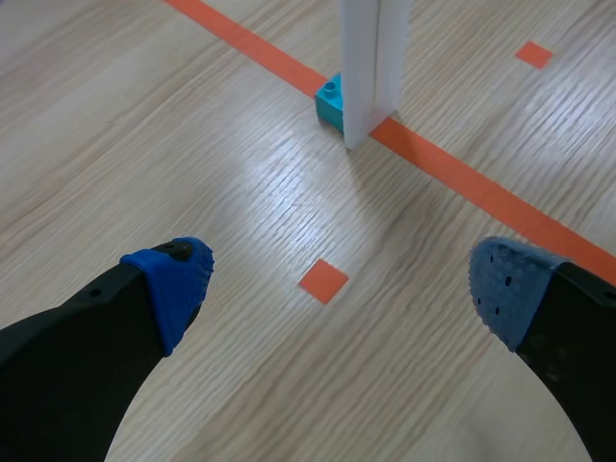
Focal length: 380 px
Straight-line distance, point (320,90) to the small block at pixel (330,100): 10 millimetres.
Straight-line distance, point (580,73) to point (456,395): 223 millimetres.
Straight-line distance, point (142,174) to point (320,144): 116 millimetres.
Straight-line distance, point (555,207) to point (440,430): 137 millimetres.
